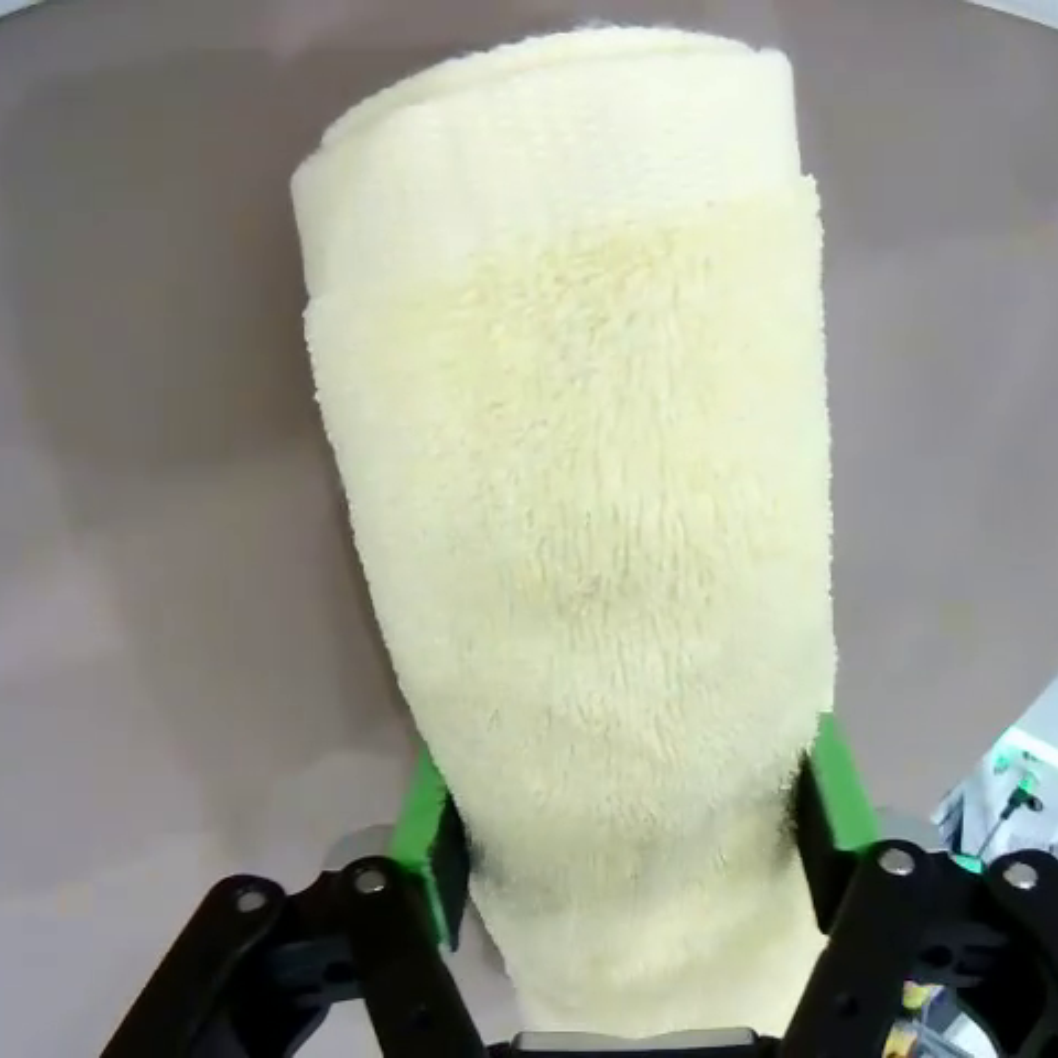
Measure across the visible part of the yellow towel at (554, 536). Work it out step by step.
Real span ≈ 7.2 cm
Edge pixels: (357, 545), (826, 525)
Span in pixels = √((826 - 357)² + (545 - 525)²) = 469 px
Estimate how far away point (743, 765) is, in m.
0.12
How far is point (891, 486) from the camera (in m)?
0.24
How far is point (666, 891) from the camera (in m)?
0.12
